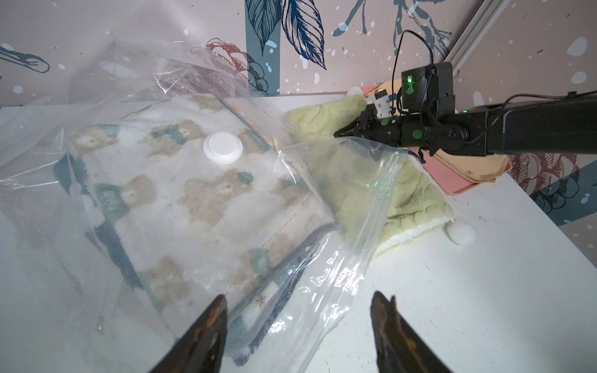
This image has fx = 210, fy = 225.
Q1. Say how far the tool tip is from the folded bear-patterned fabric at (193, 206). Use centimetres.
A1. 19.8

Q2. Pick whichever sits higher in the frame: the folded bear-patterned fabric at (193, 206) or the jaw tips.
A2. the folded bear-patterned fabric at (193, 206)

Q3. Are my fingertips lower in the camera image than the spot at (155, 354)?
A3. no

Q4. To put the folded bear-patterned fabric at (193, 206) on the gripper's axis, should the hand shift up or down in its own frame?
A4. down

